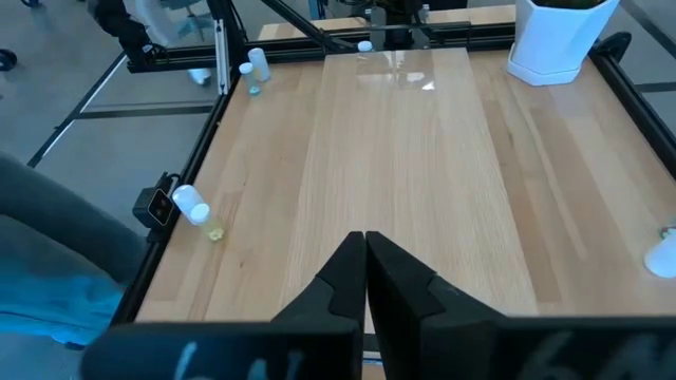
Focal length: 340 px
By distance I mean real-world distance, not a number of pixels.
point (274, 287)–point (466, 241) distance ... 257 mm
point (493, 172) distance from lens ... 331 mm
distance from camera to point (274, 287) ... 441 mm
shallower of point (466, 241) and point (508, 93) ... point (466, 241)
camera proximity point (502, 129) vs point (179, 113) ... point (502, 129)
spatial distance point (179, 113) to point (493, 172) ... 2296 mm
